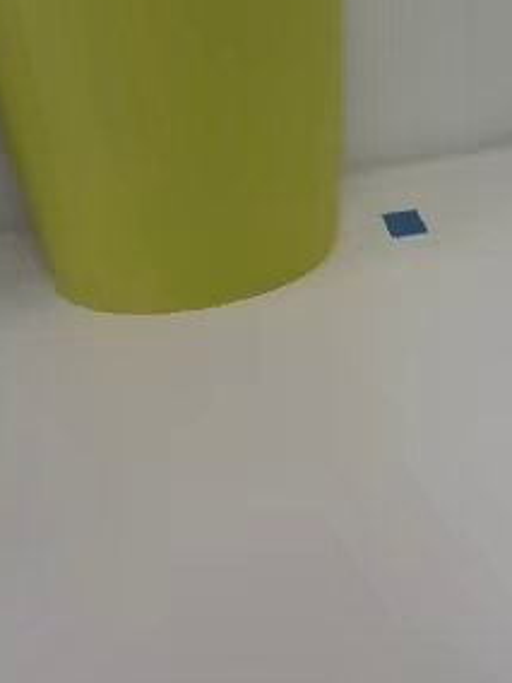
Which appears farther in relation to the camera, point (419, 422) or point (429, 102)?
point (429, 102)

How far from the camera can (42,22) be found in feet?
1.33

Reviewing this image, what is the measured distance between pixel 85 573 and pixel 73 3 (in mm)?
238

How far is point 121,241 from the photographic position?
452 mm

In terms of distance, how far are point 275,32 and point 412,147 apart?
0.22 metres

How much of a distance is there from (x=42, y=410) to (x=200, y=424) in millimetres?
74

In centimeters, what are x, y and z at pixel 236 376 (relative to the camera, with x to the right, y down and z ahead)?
(-0.9, 1.5, 39.9)

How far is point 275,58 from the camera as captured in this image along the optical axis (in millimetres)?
429

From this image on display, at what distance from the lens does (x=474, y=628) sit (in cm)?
25.3

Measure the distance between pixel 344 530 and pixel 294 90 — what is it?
0.22m

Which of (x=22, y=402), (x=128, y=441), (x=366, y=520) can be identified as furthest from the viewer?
(x=22, y=402)

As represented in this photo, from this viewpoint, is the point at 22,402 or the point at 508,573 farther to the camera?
the point at 22,402

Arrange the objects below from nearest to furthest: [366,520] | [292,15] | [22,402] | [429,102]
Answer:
[366,520]
[22,402]
[292,15]
[429,102]

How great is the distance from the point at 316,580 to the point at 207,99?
0.23 meters

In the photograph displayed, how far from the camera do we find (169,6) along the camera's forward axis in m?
0.40

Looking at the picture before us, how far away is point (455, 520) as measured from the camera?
0.30 m

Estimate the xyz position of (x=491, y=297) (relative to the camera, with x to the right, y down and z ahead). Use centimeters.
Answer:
(10.2, -1.8, 43.8)

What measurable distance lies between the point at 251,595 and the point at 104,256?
0.757 ft

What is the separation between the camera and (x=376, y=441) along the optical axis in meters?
0.34

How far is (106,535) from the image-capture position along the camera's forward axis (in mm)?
307

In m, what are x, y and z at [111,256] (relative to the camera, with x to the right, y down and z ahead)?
(-0.070, -0.040, 0.458)

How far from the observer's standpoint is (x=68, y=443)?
1.197ft

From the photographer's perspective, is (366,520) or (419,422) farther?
(419,422)
